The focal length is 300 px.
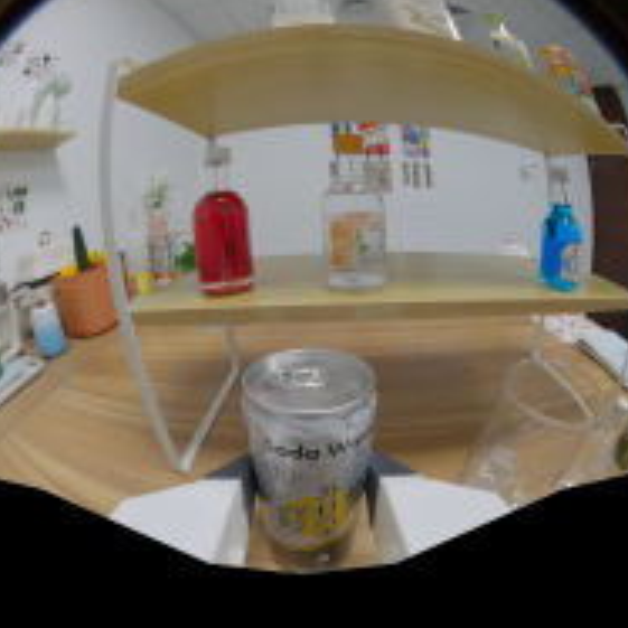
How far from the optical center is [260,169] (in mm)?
1793

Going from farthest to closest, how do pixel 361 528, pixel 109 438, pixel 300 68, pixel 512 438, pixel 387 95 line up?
pixel 109 438
pixel 387 95
pixel 361 528
pixel 300 68
pixel 512 438

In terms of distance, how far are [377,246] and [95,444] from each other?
34.3cm

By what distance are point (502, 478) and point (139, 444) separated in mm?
317

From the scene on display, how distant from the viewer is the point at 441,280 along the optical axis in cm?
19.8

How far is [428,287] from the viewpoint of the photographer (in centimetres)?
18.2

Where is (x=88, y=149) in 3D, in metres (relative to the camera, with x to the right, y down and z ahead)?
(-0.872, -0.647, 0.737)

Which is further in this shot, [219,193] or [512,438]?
[219,193]

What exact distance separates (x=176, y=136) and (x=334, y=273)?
1856mm

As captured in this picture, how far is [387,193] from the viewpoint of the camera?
1.810m

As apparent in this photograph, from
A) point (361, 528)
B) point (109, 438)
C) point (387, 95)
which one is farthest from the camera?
point (109, 438)

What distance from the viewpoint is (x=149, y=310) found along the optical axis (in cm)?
16.6

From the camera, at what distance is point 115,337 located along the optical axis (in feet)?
1.743

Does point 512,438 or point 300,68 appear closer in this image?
point 512,438

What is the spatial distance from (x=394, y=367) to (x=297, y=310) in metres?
0.274

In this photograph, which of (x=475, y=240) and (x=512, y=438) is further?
(x=475, y=240)

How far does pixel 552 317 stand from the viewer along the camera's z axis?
0.518 metres

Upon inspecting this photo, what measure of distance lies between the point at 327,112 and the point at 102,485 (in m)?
0.433

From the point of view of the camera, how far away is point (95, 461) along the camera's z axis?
0.686 feet

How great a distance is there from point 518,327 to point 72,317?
96.9cm

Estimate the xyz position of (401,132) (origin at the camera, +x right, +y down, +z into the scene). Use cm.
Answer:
(60.7, -123.0, 165.6)

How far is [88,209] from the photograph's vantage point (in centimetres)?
82.0

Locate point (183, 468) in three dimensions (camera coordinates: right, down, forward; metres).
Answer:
(-0.116, 0.140, 0.218)
